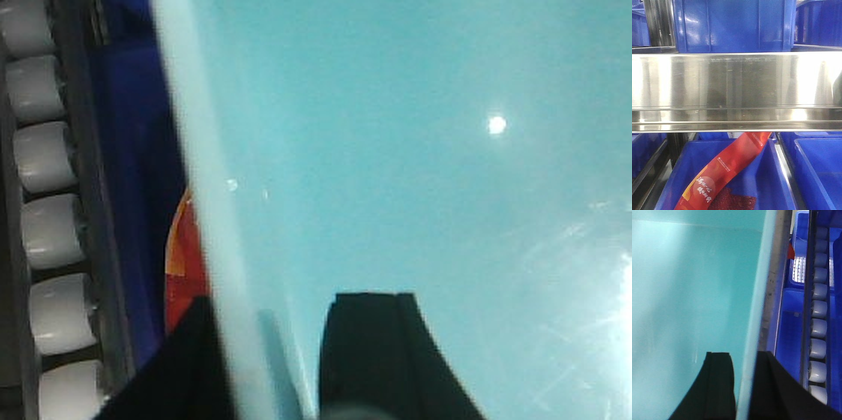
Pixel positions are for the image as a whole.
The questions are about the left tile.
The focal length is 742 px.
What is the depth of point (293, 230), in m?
0.184
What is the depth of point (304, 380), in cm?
16.0
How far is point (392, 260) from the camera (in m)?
0.183
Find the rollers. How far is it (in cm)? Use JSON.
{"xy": [43, 158], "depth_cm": 33.6}
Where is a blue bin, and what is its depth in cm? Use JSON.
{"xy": [460, 104], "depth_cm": 19.1}
